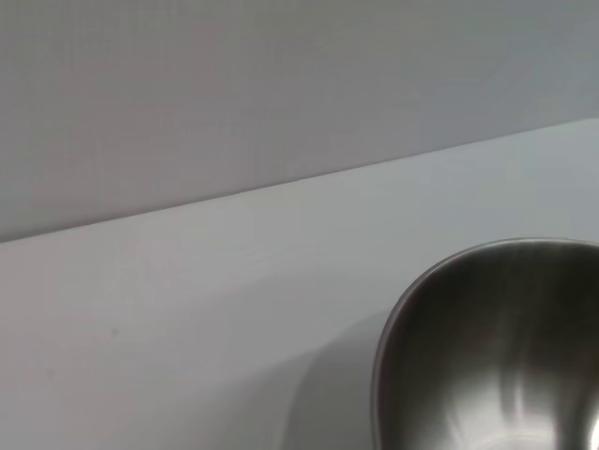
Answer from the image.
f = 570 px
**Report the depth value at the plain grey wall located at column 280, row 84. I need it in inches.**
14.0in

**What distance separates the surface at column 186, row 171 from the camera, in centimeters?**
37.9cm

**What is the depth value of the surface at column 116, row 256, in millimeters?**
364mm

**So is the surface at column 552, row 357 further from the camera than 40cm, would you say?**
No

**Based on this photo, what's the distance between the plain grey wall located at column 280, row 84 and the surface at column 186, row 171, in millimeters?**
84mm

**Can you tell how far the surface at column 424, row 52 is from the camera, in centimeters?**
38.9cm

